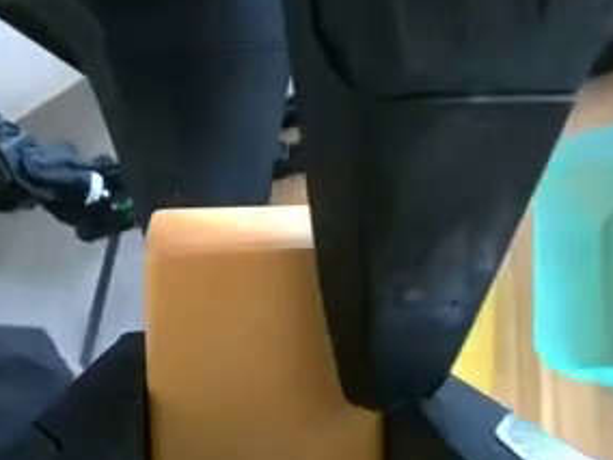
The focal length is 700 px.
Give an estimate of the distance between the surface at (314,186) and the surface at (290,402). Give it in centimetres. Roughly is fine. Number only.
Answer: 3
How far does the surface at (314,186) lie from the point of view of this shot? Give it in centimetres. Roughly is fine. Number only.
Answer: 8
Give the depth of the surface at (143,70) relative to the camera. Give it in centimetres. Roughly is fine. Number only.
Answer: 12
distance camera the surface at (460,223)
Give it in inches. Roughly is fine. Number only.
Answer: 3
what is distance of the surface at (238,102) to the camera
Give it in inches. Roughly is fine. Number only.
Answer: 5
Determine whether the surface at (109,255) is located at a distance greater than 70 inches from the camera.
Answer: yes
